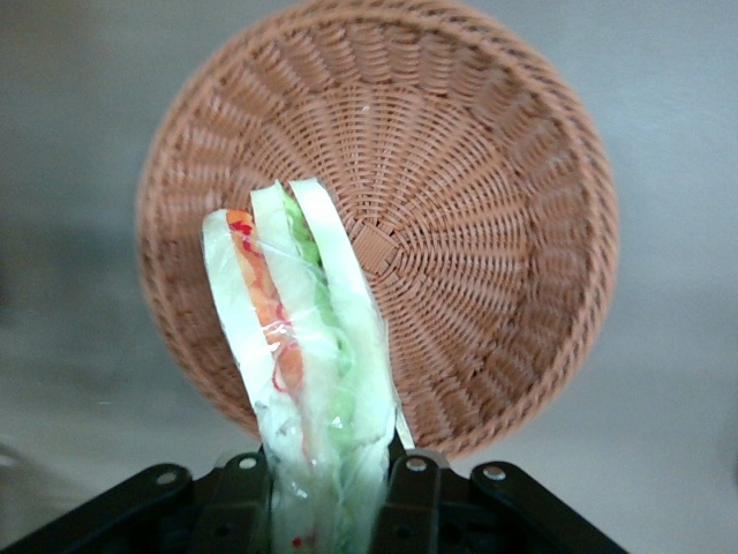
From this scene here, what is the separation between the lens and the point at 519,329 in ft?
1.00

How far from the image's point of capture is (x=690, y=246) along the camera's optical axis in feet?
1.01

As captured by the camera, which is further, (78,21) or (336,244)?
(78,21)

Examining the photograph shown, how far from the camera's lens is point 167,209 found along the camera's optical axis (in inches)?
11.12

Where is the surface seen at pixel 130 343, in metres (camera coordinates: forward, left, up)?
(0.357, 0.194, -0.048)

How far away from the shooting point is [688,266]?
311 mm

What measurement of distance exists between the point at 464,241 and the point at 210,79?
183 millimetres

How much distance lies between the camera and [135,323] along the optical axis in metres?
0.35

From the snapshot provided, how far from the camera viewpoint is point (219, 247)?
155mm

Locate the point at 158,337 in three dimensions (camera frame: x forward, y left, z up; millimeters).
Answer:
(354, 170, -43)

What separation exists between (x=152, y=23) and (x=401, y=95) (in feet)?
0.58

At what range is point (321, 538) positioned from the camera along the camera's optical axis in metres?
0.11

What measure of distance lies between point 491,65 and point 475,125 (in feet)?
0.15

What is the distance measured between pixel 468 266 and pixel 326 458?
0.21 m

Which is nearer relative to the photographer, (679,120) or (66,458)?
(679,120)

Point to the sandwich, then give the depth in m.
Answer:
(306, 359), 0.135 m

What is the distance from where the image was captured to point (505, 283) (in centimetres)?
30.7

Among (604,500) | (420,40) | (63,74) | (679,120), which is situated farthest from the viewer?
(604,500)
